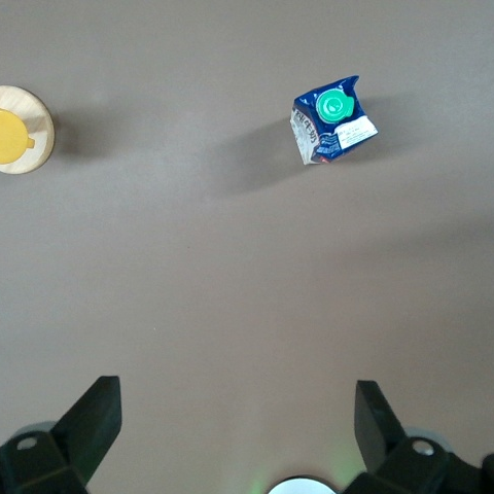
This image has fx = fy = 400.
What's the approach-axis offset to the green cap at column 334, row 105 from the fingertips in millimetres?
254 mm
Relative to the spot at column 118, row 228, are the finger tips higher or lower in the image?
lower
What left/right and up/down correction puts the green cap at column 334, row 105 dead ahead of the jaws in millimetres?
right: 82 mm, up: 188 mm
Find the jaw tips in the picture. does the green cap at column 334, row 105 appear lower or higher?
higher
